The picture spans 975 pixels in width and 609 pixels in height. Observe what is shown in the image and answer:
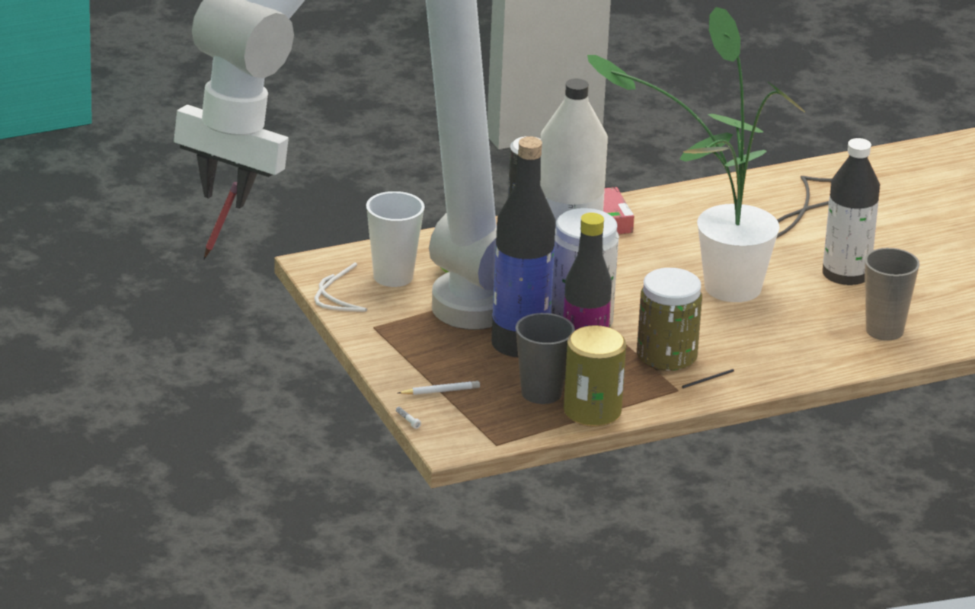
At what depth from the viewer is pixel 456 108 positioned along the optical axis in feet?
15.78

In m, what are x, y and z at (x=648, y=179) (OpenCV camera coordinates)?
(0.300, -0.233, 7.036)

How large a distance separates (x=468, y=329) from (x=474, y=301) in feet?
0.12

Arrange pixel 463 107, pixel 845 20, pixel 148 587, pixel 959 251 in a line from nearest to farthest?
pixel 463 107 → pixel 959 251 → pixel 148 587 → pixel 845 20

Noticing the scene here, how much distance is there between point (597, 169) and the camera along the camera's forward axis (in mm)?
4965

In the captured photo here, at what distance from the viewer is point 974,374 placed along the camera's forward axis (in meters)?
6.50

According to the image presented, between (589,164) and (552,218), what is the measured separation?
12.4 centimetres

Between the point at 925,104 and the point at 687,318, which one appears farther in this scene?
the point at 925,104

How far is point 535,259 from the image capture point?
191.53 inches

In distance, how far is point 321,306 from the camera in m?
5.03

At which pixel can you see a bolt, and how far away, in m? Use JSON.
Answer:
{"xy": [409, 418], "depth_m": 4.795}

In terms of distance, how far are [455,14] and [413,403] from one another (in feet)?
1.66

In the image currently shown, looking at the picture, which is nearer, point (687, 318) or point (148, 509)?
point (687, 318)

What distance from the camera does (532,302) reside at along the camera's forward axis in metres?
4.90

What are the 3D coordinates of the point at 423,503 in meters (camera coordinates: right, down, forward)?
(-0.103, 0.321, 6.104)

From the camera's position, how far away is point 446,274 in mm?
5045

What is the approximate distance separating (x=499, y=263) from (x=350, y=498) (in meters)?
1.30

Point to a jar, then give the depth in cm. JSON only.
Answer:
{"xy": [669, 319], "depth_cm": 487.9}

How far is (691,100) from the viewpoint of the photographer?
730.7 cm
